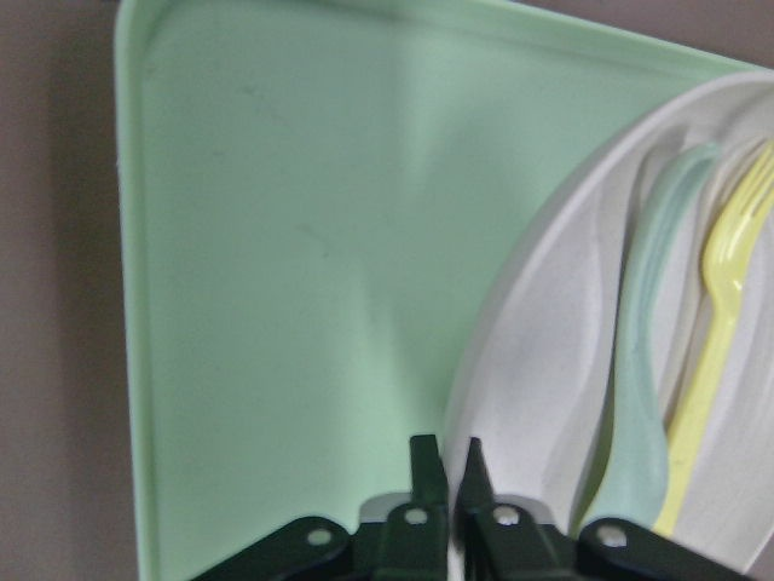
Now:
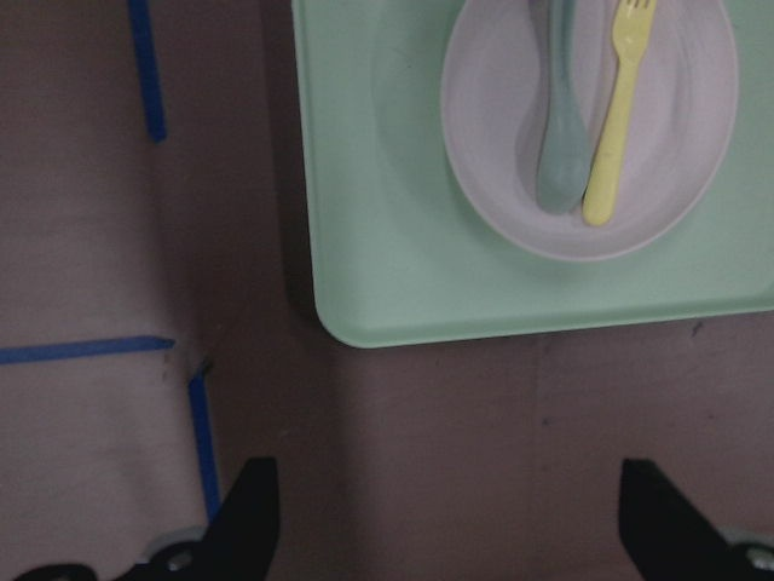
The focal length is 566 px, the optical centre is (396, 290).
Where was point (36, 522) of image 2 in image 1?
out of view
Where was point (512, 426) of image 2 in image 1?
out of view
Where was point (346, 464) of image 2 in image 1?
out of view
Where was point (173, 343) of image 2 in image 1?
out of view
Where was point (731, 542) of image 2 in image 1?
on the gripper
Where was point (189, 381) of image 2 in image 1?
out of view
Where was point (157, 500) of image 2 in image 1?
out of view
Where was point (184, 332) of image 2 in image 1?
out of view
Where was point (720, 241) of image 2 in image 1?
hidden
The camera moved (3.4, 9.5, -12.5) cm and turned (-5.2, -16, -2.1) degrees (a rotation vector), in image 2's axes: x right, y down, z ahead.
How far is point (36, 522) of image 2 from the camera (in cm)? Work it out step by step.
In image 1: out of view, so can't triangulate
Depth by eye ~ 35.1 cm
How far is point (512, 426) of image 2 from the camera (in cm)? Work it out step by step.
In image 1: out of view, so can't triangulate
Depth by eye ~ 41.8 cm
